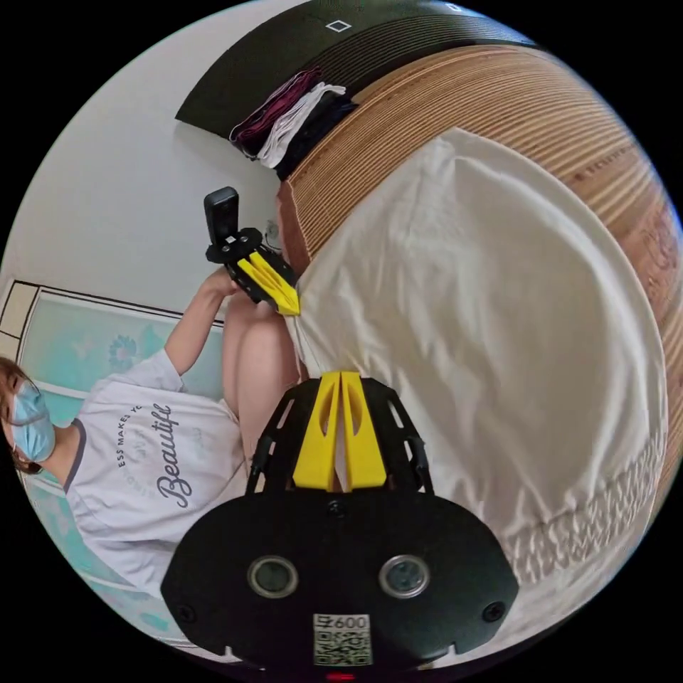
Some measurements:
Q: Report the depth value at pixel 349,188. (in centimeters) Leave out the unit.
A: 44.4
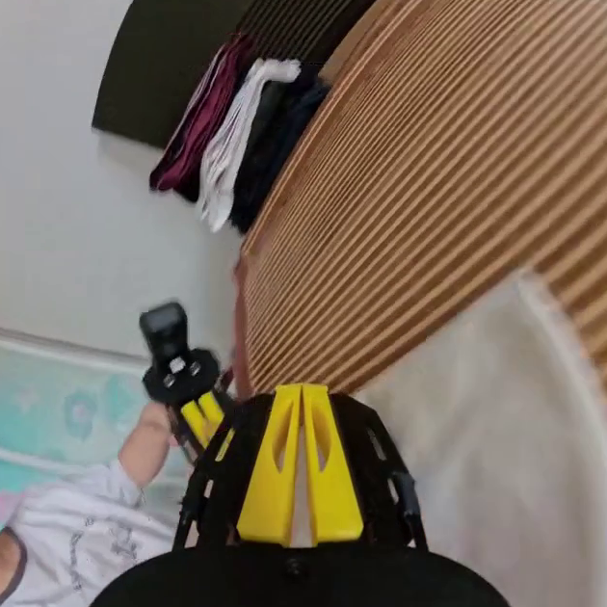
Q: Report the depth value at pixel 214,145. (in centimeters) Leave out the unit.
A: 76.9
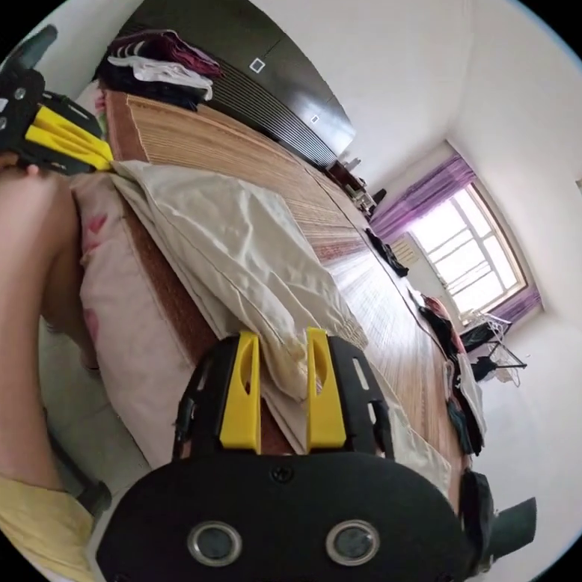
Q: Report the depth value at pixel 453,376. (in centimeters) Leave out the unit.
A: 146.9
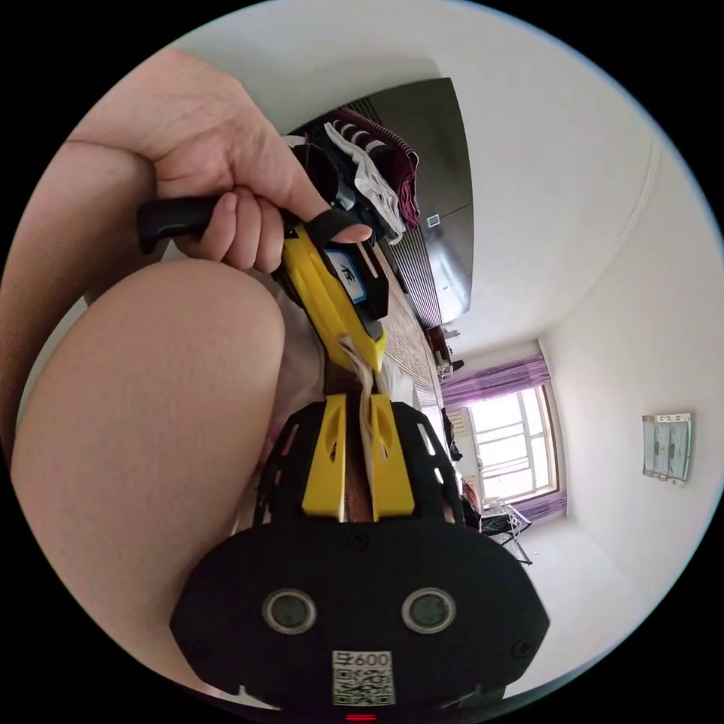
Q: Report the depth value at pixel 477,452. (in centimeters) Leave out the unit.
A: 636.3
